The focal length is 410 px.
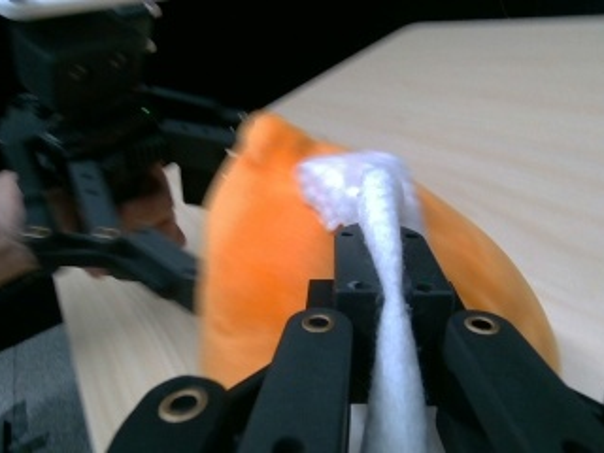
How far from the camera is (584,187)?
0.244m

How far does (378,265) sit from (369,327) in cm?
1.6

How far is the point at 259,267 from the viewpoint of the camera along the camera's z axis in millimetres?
115

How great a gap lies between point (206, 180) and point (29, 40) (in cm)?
9.1

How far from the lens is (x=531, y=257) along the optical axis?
0.219 meters

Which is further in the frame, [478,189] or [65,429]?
[65,429]

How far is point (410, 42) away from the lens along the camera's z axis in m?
0.578

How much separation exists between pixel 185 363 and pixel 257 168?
0.540ft

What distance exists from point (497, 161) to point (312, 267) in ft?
0.791

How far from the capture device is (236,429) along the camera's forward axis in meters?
0.062

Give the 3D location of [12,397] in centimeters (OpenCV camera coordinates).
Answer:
(-93.2, 55.2, 138.7)

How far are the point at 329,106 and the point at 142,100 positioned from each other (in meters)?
0.317

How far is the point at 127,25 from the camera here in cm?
18.8

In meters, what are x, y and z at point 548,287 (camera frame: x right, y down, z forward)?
(0.127, 0.032, 0.201)

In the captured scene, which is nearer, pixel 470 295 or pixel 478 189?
pixel 470 295

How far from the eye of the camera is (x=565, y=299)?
0.633 feet

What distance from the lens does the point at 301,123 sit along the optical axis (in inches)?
19.05

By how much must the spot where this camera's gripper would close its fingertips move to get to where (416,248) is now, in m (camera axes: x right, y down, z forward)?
(0.008, -0.004, -0.020)

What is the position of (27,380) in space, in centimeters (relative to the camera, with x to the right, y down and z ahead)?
(-91.2, 51.4, 142.7)

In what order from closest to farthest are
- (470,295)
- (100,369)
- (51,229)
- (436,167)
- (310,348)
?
(310,348) < (470,295) < (51,229) < (100,369) < (436,167)

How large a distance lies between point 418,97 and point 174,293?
0.363 meters

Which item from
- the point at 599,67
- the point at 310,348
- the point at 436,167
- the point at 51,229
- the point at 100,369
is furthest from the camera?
the point at 599,67

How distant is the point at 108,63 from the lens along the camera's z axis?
18.3cm

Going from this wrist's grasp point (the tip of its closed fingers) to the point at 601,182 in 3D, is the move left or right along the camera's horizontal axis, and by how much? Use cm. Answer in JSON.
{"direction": "right", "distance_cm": 17.0}

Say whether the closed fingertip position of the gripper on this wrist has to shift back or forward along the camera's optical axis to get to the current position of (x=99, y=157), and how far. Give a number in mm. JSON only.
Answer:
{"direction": "forward", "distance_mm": 71}

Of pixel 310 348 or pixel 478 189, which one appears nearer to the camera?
pixel 310 348

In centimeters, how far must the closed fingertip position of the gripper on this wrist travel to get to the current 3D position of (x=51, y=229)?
10.9
